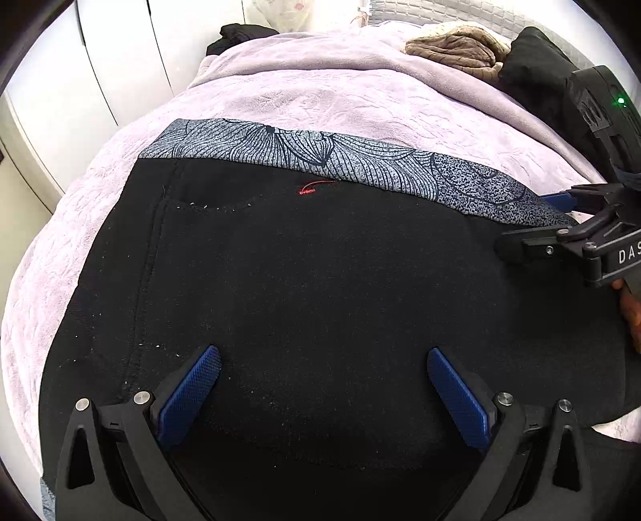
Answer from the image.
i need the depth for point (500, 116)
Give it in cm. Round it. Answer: About 21 cm
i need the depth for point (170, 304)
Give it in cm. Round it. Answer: About 9 cm
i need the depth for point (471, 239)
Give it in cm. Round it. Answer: About 11 cm
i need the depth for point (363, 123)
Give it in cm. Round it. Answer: About 16 cm
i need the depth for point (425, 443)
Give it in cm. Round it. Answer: About 7 cm
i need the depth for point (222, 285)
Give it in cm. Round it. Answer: About 10 cm
